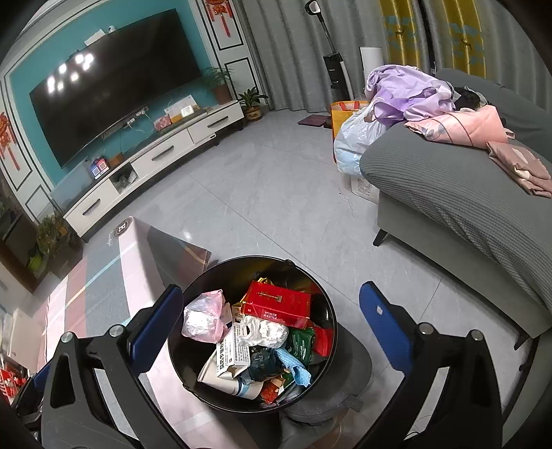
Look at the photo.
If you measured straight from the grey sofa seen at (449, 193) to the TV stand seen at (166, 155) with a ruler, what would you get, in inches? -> 78.2 in
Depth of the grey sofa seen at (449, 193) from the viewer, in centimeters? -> 33.8 cm
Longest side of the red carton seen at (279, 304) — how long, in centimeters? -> 8.9 cm
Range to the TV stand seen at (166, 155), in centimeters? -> 168.4 cm
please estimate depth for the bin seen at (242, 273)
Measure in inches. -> 12.7 in
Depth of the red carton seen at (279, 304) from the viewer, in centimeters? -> 26.7 cm
